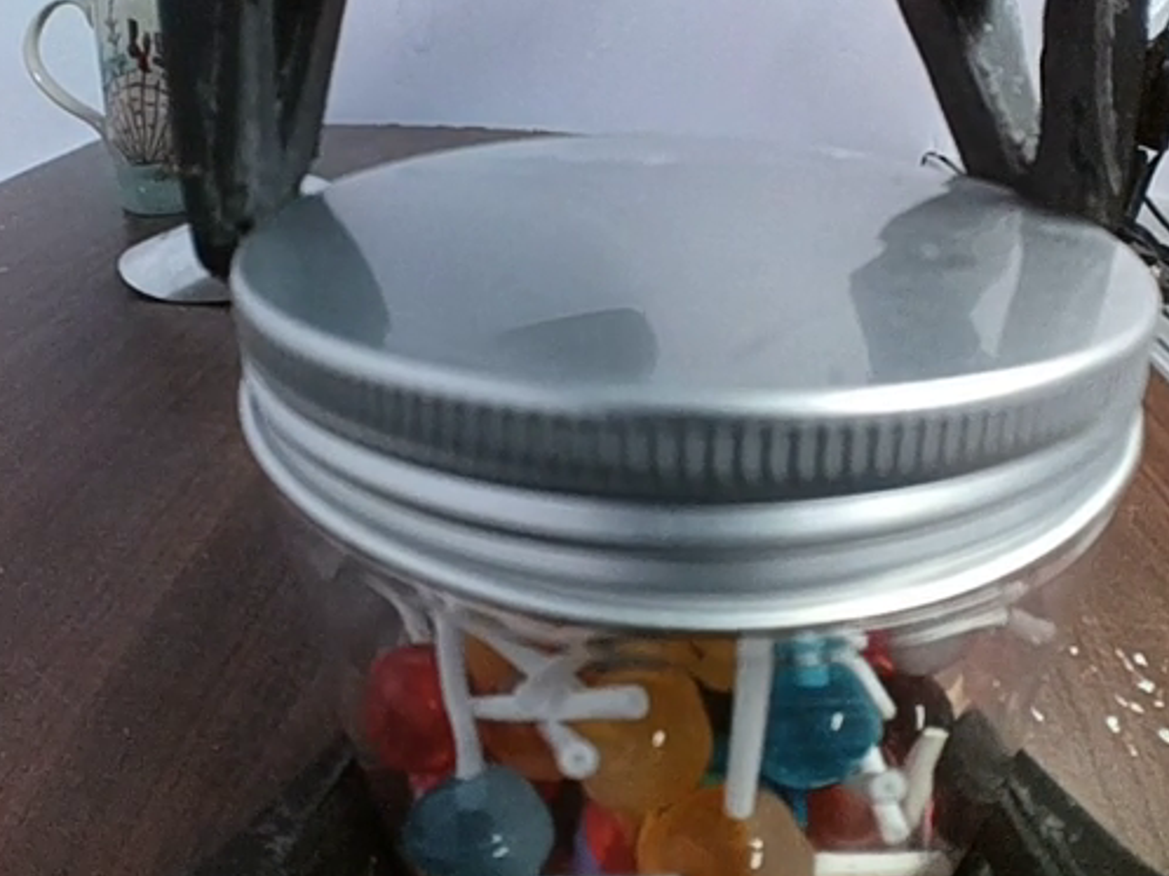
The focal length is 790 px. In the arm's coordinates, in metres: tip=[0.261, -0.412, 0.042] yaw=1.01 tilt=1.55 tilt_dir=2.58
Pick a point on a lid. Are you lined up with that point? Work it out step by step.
Lid: pixel (634, 433)
Where the gripper would land if it went straight down: (671, 767)
Error right in the picture ~ -0.007 m
Error up in the picture ~ -0.029 m (measured parallel to the ground, though from here the point appears above the landing spot)
Picture right, in the arm's axes = (cos(yaw), sin(yaw)) = (cos(1.01), sin(1.01)) = (0.532, 0.847)
Picture up, in the arm's axes = (-sin(yaw), cos(yaw)) = (-0.847, 0.532)
Move = error right * picture right + error up * picture up = -0.007 * (0.532, 0.847) + (-0.029) * (-0.847, 0.532) = (0.021, -0.021) m
Goal = tip + move = (0.261, -0.412) + (0.021, -0.021) = (0.282, -0.433) m
Length of the move = sqrt(0.021**2 + (-0.021)**2) = 0.030 m
Lined up (within 0.02 m)? 0.030 >= 0.02, so no
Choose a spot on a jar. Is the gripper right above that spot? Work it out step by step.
Jar: pixel (698, 463)
Where the gripper would land if it went straight down: (671, 767)
Error right in the picture ~ -0.002 m
Error up in the picture ~ -0.030 m (measured parallel to the ground, though from here the point appears above the landing spot)
Picture right, in the arm's axes = (cos(yaw), sin(yaw)) = (cos(1.01), sin(1.01)) = (0.532, 0.847)
Picture up, in the arm's axes = (-sin(yaw), cos(yaw)) = (-0.847, 0.532)
Move = error right * picture right + error up * picture up = -0.002 * (0.532, 0.847) + (-0.030) * (-0.847, 0.532) = (0.024, -0.018) m
Goal = tip + move = (0.261, -0.412) + (0.024, -0.018) = (0.285, -0.430) m
Length of the move = sqrt(0.024**2 + (-0.018)**2) = 0.030 m
Lined up (within 0.02 m)? 0.030 >= 0.02, so no
